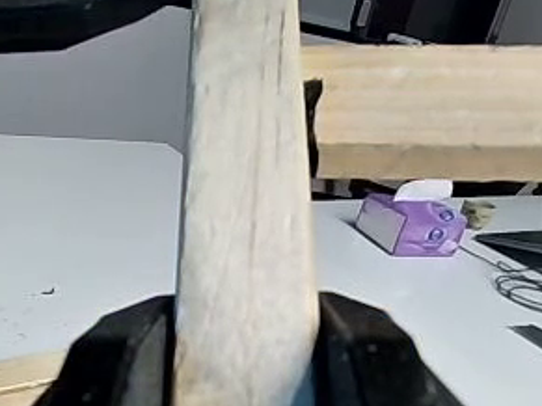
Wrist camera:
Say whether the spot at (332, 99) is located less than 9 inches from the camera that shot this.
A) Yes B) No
A) Yes
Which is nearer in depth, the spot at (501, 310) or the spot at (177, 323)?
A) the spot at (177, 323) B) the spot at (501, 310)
A) the spot at (177, 323)
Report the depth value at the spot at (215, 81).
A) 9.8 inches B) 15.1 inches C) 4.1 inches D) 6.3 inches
C) 4.1 inches
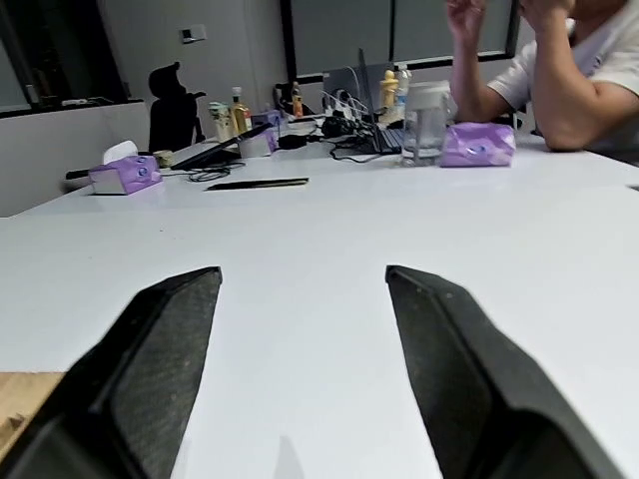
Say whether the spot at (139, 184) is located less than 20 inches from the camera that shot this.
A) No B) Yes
A) No
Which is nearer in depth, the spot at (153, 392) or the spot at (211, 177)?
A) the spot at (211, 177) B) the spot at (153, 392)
B) the spot at (153, 392)
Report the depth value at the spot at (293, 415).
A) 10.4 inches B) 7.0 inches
B) 7.0 inches
